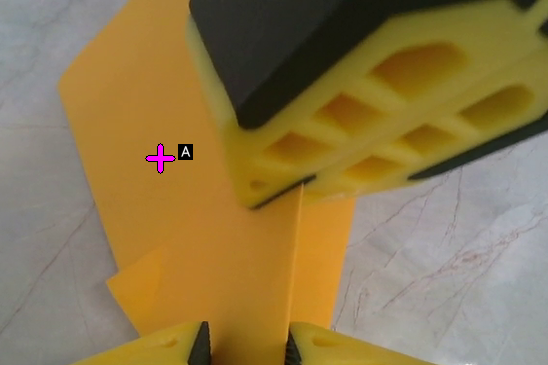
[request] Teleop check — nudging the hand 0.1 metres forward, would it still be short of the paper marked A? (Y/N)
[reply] N.
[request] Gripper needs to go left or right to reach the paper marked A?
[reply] Left, no doubt.
